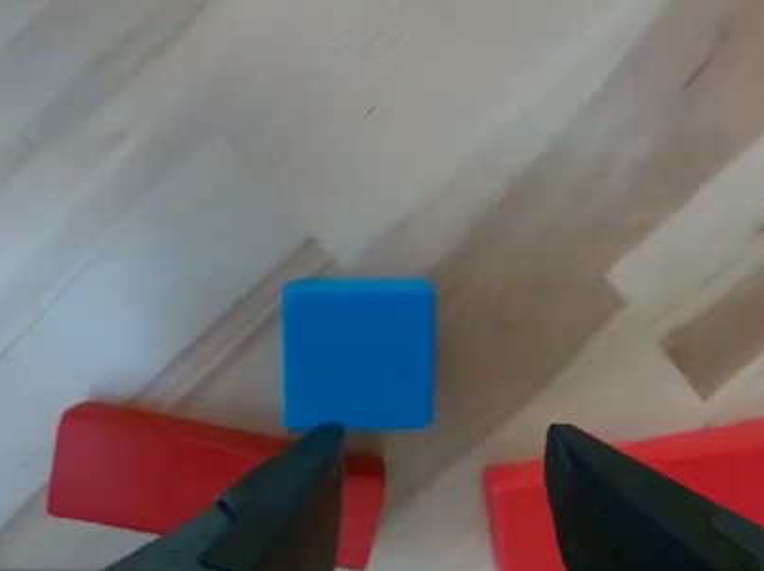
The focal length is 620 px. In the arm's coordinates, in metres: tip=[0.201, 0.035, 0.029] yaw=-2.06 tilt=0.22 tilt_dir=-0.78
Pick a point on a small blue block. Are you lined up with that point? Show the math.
Small blue block: at (359, 320)
Going straight down, the gripper lands at: (440, 423)
Error right in the image ≈ -0.017 m
Error up in the image ≈ 0.023 m
Image right, in the arm's axes = (cos(yaw), sin(yaw)) = (cos(-2.06), sin(-2.06)) = (-0.470, -0.883)
Image up, in the arm's axes = (-sin(yaw), cos(yaw)) = (0.883, -0.470)
Move = error right · image right + error up · image up = -0.017 · (-0.470, -0.883) + 0.023 · (0.883, -0.470) = (0.028, 0.004) m
New position = tip + move = (0.201, 0.035) + (0.028, 0.004) = (0.229, 0.039) m
Distance to move = √(0.028² + 0.004²) = 0.028 m
Lined up (within 0.02 m)? 0.028 ≥ 0.02, so no
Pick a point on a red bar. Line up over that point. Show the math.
Red bar: at (147, 465)
Going straight down, the gripper lands at: (440, 423)
Error right in the image ≈ -0.065 m
Error up in the image ≈ -0.011 m
Image right, in the arm's axes = (cos(yaw), sin(yaw)) = (cos(-2.06), sin(-2.06)) = (-0.470, -0.883)
Image up, in the arm's axes = (-sin(yaw), cos(yaw)) = (0.883, -0.470)
Move = error right · image right + error up · image up = -0.065 · (-0.470, -0.883) + (-0.011) · (0.883, -0.470) = (0.021, 0.063) m
New position = tip + move = (0.201, 0.035) + (0.021, 0.063) = (0.222, 0.098) m
Distance to move = √(0.021² + 0.063²) = 0.066 m
Lined up to begin with (within 0.02 m)? 0.066 ≥ 0.02, so no
